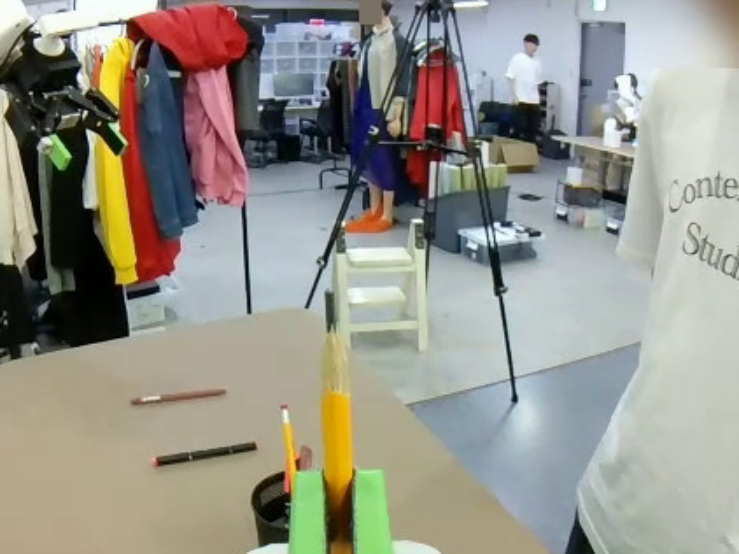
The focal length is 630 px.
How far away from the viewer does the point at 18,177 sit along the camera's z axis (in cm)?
180.0

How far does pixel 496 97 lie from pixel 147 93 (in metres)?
5.207

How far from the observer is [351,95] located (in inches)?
221.23

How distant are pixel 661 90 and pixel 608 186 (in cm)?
567.2

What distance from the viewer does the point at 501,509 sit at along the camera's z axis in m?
0.667

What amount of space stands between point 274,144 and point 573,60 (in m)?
3.248

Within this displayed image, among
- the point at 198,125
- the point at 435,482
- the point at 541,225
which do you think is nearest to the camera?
the point at 435,482

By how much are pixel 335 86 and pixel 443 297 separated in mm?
2995

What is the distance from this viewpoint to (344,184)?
19.539 feet

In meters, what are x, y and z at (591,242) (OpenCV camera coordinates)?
(1.744, -0.290, 4.808)

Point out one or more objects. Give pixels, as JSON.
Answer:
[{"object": "white step stool", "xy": [379, 288]}, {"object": "black tripod", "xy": [435, 134]}]

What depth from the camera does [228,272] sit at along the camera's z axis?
396.2 centimetres

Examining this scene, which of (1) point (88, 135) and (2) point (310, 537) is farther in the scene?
(1) point (88, 135)

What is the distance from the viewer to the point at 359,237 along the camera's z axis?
463.5 centimetres

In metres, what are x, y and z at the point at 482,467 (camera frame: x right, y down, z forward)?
(0.416, 0.682, 2.209)

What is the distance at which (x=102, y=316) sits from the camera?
2.022 m

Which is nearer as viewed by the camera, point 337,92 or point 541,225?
point 541,225

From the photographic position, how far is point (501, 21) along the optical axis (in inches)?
246.55
